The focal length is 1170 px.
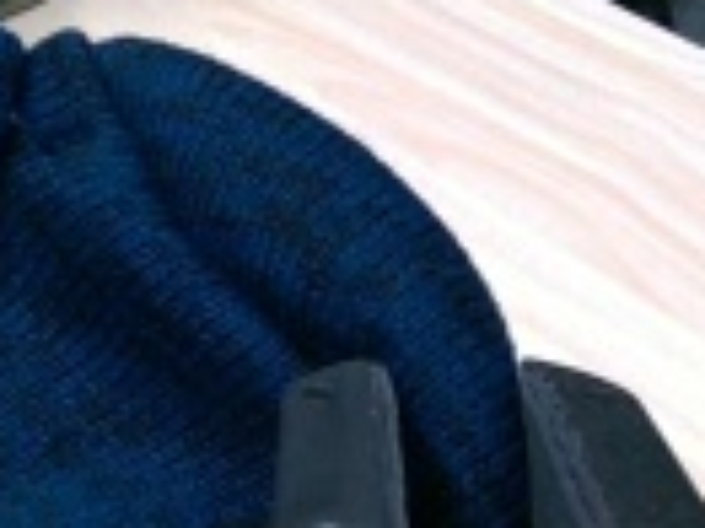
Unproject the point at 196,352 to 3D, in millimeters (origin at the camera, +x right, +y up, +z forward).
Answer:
(-13, -8, 99)

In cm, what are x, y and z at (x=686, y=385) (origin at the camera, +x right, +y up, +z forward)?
(9.0, -3.3, 31.7)

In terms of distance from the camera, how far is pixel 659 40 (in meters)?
0.433

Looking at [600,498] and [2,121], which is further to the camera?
[2,121]

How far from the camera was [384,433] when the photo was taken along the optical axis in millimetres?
83

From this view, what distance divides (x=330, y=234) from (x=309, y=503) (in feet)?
0.101

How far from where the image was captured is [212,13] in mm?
435

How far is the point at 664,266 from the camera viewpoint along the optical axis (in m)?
0.349

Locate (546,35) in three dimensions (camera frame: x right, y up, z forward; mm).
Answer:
(69, 81, 431)

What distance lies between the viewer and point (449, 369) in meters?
0.095

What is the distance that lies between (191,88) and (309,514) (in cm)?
4.9

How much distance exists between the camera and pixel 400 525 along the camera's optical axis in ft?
0.239

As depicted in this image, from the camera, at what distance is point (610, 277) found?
345 mm

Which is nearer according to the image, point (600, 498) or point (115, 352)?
point (600, 498)

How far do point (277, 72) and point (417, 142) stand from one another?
0.193ft

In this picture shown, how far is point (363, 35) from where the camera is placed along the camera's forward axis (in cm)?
42.7

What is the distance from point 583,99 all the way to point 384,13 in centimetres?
8.2

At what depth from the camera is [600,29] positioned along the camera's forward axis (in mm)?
437

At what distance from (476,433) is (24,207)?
0.046 metres

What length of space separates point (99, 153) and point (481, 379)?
0.041 meters
